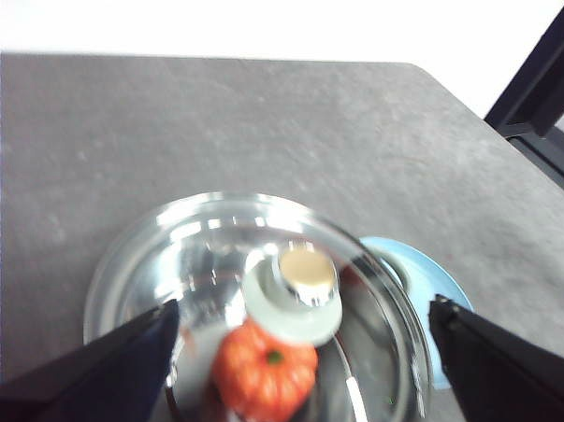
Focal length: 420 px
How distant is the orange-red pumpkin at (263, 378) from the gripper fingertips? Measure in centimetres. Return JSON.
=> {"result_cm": 19.2}
